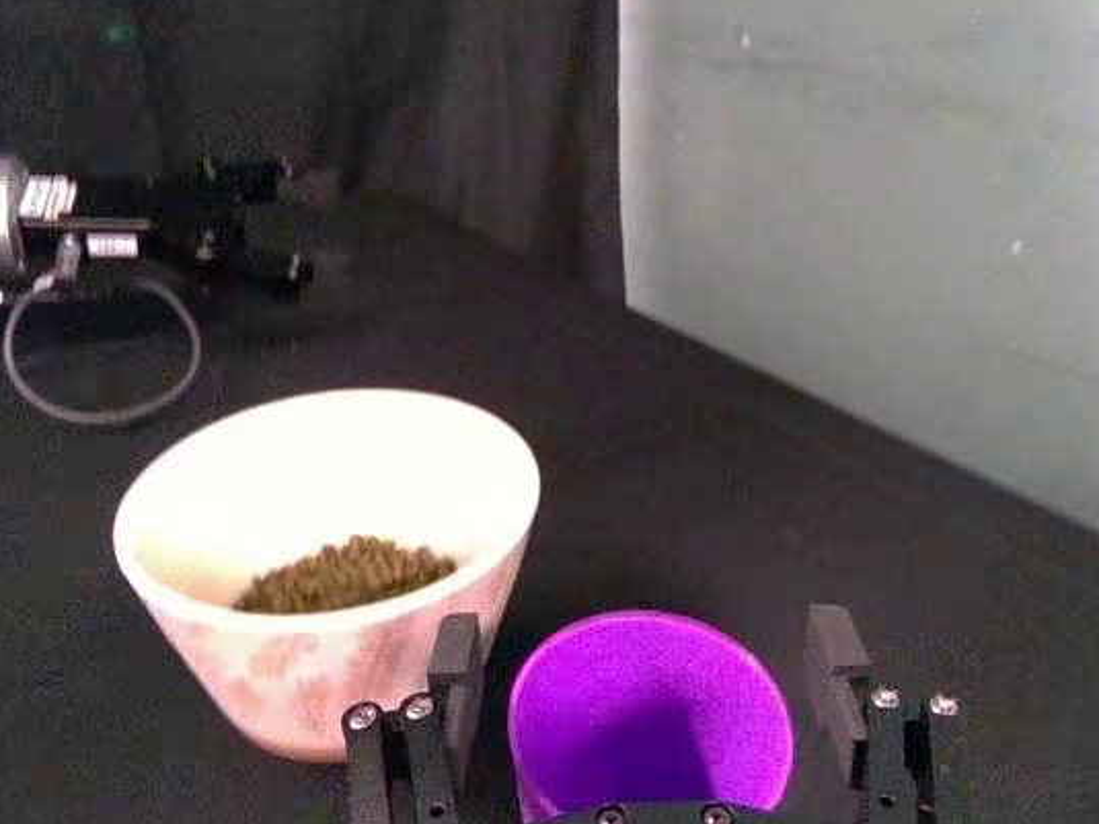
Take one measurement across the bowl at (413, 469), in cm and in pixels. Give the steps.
Real size ~ 12.9 cm
Opposite edges: (181, 658), (504, 422)
Apparent size = sqrt((504 - 181)**2 + (658 - 422)**2) = 400 px
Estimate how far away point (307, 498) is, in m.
0.32
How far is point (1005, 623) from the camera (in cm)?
32.6
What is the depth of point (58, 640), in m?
0.30
